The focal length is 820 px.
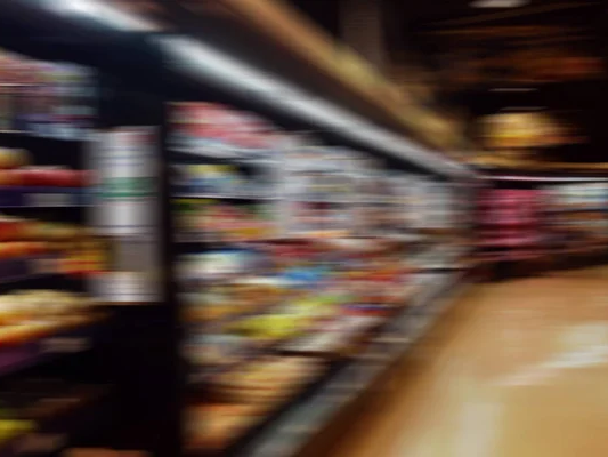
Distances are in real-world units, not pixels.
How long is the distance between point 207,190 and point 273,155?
594mm

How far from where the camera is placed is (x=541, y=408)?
3.94 m

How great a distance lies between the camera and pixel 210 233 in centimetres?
255

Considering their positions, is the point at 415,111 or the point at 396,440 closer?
the point at 396,440

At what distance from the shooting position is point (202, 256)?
7.90ft

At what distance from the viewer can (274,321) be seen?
10.6 feet

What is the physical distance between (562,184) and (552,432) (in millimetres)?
7641

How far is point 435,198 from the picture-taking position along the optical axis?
7254 millimetres

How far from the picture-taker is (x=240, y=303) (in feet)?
9.29

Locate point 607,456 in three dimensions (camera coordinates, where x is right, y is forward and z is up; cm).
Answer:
(118, 318, -88)

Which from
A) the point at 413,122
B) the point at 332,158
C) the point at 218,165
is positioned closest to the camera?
the point at 218,165

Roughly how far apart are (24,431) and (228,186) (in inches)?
49.6

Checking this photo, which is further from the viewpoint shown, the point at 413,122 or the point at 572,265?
the point at 572,265

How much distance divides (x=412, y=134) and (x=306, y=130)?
1836 mm

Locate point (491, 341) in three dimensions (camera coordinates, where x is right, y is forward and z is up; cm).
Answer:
(134, 586, -81)

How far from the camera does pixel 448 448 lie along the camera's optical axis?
10.9ft

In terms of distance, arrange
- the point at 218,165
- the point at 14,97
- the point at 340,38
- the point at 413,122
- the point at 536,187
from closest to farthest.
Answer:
the point at 14,97 → the point at 218,165 → the point at 413,122 → the point at 340,38 → the point at 536,187

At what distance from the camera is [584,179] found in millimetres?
10875

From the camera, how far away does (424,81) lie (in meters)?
10.4

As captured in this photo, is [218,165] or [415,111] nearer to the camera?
[218,165]

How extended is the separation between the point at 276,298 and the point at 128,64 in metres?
1.40

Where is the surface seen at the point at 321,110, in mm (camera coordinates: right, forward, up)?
(76, 3616, 523)

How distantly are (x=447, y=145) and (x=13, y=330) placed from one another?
5839mm
